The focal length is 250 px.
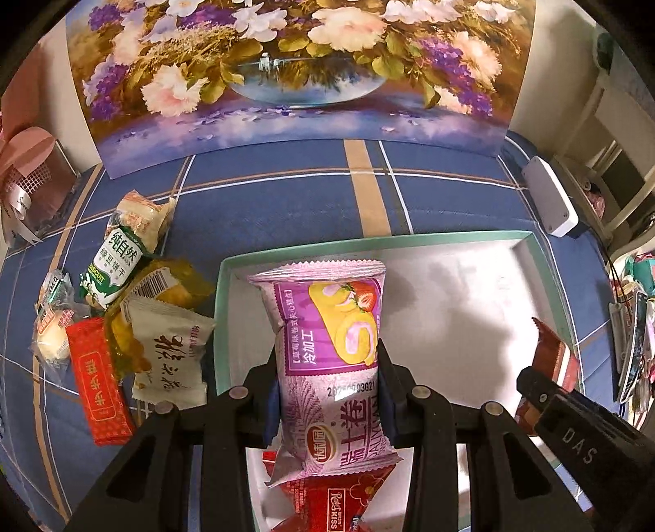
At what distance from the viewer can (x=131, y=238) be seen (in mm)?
160

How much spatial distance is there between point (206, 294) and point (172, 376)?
6.2 cm

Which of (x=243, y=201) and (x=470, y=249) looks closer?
(x=470, y=249)

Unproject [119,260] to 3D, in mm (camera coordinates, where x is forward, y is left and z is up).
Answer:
(151, 166, 16)

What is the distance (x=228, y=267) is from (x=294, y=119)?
7.66 inches

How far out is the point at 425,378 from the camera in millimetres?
164

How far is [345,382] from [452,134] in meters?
0.329

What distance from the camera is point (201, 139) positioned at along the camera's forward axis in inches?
9.68

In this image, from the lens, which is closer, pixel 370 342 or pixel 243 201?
pixel 370 342

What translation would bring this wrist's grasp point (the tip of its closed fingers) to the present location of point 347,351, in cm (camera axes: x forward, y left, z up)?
(-4.3, -0.8, 0.9)

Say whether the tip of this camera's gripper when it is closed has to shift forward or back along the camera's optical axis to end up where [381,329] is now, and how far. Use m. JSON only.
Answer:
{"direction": "forward", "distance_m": 0.048}

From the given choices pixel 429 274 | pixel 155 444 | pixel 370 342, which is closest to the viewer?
pixel 155 444

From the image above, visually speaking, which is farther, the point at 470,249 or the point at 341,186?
the point at 341,186

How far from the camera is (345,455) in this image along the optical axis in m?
0.080

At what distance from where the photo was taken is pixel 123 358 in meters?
0.137

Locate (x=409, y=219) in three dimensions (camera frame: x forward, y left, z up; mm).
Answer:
(223, -78, 57)

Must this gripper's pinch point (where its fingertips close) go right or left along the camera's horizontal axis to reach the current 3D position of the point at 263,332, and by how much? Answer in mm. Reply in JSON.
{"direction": "left", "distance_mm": 46}

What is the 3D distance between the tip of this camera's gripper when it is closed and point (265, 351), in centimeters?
6.0

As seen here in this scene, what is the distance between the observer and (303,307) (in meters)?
0.091

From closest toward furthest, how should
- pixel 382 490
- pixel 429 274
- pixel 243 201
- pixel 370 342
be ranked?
pixel 370 342 < pixel 382 490 < pixel 429 274 < pixel 243 201

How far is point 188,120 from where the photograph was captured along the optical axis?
221 mm

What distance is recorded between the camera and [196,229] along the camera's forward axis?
0.214 m

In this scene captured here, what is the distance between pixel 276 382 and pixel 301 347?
0.056ft

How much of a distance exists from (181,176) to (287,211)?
154 millimetres

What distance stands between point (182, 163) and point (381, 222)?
0.255 meters

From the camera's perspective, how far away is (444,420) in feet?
0.198

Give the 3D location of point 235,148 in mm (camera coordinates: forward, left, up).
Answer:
(264, 112, 161)
